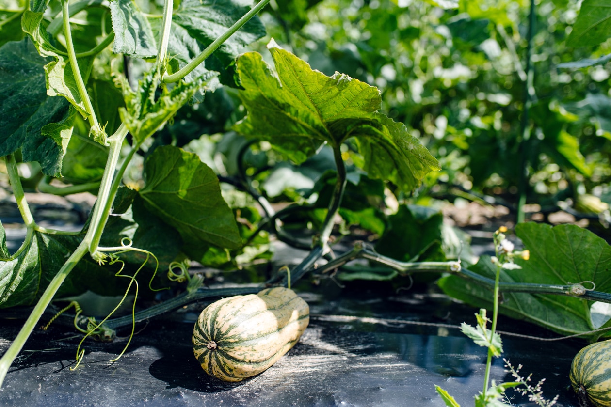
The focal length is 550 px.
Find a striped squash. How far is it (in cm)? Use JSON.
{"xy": [248, 332], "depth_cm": 52.2}
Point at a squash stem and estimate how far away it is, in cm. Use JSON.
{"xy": [19, 191], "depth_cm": 55.1}
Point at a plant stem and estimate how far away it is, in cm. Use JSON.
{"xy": [180, 303], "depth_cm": 60.9}
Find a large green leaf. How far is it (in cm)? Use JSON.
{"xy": [325, 117], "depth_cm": 62.4}
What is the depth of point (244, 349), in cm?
51.2
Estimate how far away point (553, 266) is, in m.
0.65
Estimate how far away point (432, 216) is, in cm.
84.6
